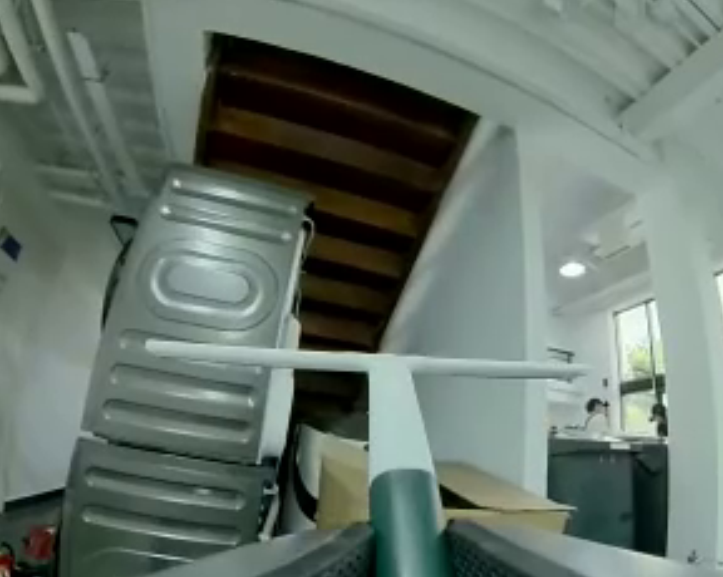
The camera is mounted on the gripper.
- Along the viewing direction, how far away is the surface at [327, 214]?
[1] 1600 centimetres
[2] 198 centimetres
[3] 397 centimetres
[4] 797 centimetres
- [2] 198 centimetres
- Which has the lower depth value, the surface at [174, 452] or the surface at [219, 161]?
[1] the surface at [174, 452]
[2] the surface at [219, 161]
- [1] the surface at [174, 452]
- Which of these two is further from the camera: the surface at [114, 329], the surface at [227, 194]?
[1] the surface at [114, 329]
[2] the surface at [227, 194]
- [2] the surface at [227, 194]
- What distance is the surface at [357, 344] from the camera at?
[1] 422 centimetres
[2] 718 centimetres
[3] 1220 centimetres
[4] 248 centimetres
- [4] 248 centimetres
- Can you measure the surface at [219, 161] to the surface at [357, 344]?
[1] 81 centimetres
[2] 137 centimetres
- [2] 137 centimetres
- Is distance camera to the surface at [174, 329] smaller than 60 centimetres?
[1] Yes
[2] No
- [2] No
